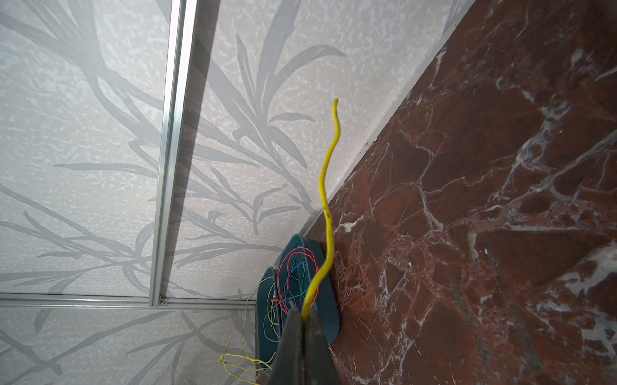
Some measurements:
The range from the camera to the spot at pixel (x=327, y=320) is 42 cm.
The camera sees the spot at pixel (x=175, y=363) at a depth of 77 cm.
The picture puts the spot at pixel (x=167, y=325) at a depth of 83 cm.
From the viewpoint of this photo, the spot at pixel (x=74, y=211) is 53 cm away.
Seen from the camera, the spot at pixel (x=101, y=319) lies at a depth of 75 cm.
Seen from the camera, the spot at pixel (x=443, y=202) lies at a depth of 31 cm.
